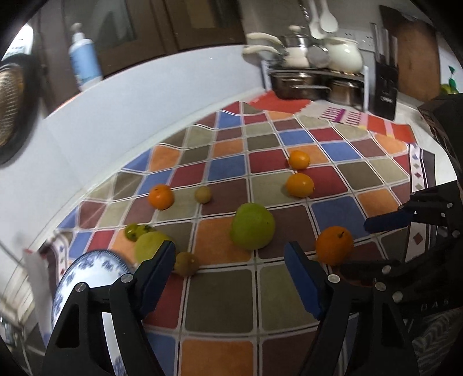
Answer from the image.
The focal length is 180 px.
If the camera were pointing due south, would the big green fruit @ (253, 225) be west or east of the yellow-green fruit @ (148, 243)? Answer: west
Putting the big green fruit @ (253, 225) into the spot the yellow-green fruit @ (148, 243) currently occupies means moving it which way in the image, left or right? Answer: left
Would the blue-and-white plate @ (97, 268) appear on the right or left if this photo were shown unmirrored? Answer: left
